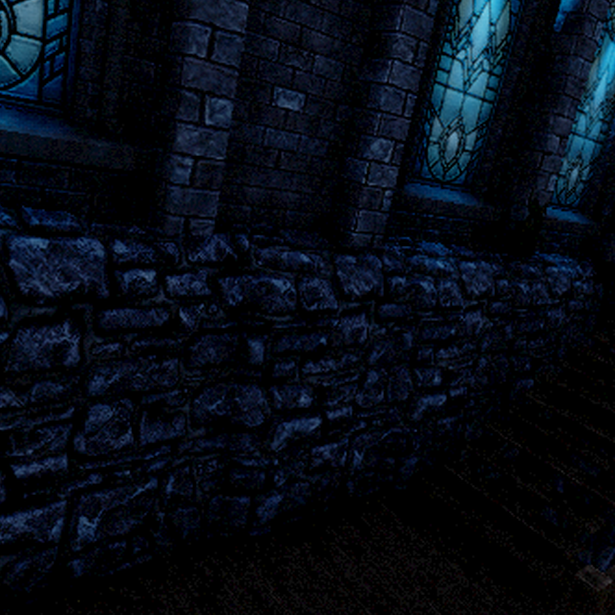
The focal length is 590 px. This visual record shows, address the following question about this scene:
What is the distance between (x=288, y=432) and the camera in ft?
19.6

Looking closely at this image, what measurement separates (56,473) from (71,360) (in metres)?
0.91

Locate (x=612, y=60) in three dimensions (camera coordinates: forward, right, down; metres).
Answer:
(8.53, 4.59, -3.72)

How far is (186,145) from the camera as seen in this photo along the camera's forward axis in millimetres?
4768

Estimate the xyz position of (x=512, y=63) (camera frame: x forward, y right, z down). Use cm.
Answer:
(724, 258, -306)

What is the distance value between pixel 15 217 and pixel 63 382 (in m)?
1.27

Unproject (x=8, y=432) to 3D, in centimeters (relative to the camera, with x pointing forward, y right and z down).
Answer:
(448, -213, 90)

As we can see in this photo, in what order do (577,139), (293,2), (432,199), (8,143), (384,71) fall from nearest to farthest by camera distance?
(8,143), (293,2), (384,71), (432,199), (577,139)

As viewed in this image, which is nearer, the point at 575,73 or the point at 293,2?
the point at 293,2

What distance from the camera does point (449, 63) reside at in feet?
22.0

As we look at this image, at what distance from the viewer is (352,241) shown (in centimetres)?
614

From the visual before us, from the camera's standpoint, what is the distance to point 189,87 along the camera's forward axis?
4.63 metres

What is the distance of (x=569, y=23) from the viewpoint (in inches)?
285

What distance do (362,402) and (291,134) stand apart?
2984 mm

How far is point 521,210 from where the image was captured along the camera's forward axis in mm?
7846

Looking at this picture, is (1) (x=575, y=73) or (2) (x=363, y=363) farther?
(1) (x=575, y=73)

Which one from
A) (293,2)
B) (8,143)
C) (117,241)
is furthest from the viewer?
(293,2)

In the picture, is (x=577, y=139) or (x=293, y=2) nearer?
(x=293, y=2)

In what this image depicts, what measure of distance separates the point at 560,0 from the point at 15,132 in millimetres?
6610

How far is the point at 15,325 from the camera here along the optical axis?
434 cm

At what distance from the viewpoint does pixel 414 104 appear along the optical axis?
19.5 feet

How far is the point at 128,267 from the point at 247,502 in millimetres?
2617

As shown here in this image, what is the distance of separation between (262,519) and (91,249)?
3135 mm
